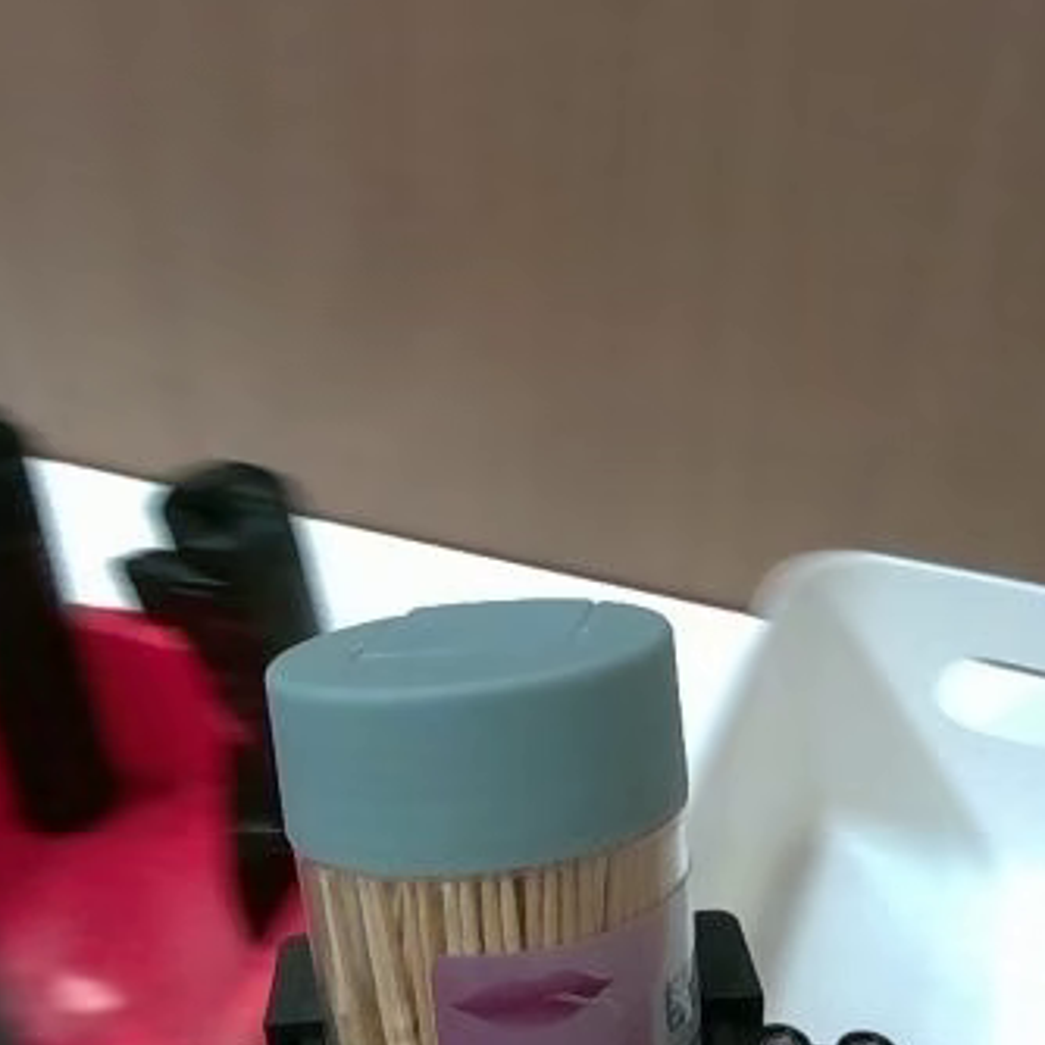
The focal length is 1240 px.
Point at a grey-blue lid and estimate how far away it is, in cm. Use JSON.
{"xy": [470, 736], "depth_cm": 11.8}
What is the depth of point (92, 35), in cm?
53.0
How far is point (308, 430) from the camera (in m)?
0.605
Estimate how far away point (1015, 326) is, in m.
0.447
